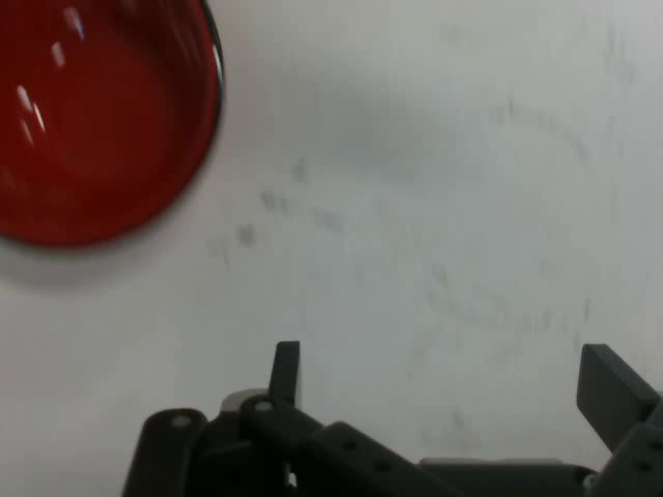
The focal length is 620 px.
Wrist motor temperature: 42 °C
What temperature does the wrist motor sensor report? 42 °C
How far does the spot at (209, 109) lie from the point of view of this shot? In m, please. 0.312 m
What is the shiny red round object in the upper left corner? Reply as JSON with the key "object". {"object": "bowl"}
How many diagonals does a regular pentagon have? A regular pentagon has five diagonals.
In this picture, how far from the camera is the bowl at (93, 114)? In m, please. 0.334 m
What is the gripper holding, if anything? Nothing, it's empty
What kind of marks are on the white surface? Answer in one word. Smudges
